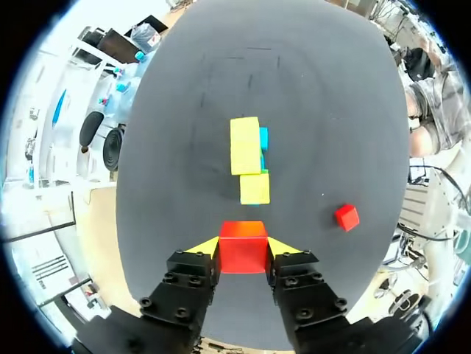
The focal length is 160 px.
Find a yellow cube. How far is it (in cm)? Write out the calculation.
Location: (254, 184)
Endpoints: (254, 175), (255, 204)
Apparent size = √((255 − 254)² + (204 − 175)²) = 29 px
Actual size ≈ 3.0 cm
Depth = focal length × actual size / apparent size = 160 × 3.0 / 29 = 16.6 cm
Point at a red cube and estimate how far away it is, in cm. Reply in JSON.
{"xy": [347, 217], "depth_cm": 19.7}
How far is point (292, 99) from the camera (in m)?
0.23
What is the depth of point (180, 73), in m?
0.27
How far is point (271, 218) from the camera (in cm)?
24.8
